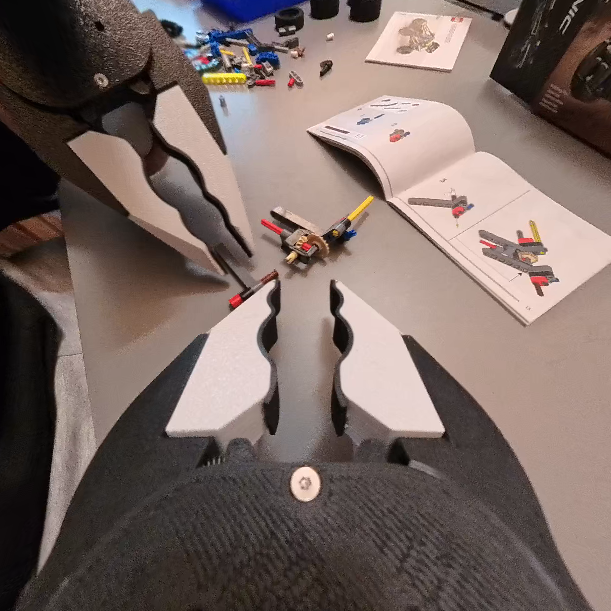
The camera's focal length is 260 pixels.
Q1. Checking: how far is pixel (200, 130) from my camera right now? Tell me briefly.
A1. From the lens, pixel (200, 130) is about 15.3 centimeters away.

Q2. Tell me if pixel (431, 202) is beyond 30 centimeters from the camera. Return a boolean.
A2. false

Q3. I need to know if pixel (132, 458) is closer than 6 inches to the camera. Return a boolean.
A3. true

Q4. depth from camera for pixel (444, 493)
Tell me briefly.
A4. Along the camera's viewing axis, pixel (444, 493) is 4.8 centimeters out.

